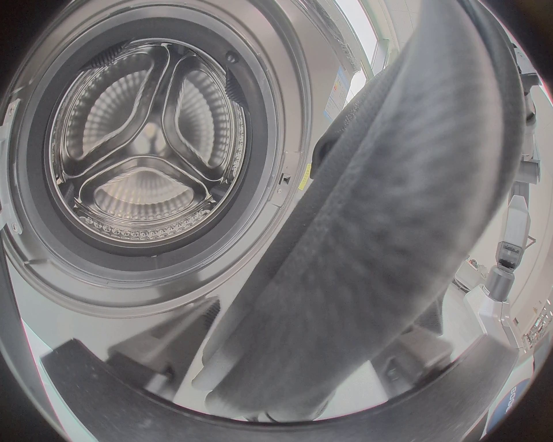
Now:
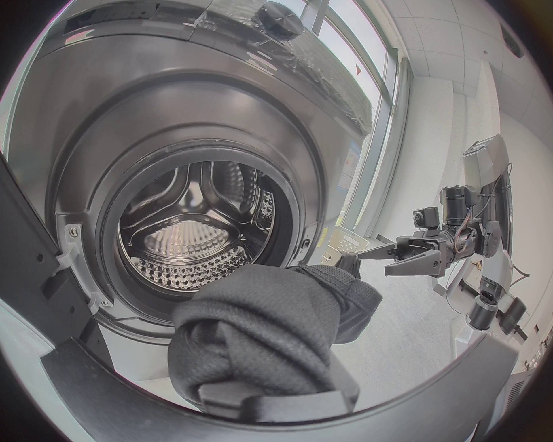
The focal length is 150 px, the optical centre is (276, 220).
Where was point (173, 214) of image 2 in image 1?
[129, 157]
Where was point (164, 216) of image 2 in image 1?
[118, 160]
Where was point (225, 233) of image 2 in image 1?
[190, 191]
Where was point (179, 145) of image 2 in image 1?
moved
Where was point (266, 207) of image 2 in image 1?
[239, 159]
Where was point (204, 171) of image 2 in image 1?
[169, 109]
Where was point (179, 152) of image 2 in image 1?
moved
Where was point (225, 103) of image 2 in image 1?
out of view
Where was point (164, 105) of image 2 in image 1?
out of view
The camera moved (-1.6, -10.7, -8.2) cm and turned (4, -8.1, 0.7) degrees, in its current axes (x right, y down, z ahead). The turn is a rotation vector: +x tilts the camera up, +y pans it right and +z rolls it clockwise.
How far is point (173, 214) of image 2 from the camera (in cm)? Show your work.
In image 1: (129, 157)
Lens distortion: too large to triangulate
Depth: about 39.2 cm
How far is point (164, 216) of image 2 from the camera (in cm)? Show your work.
In image 1: (118, 160)
Lens distortion: too large to triangulate
Depth: about 37.8 cm
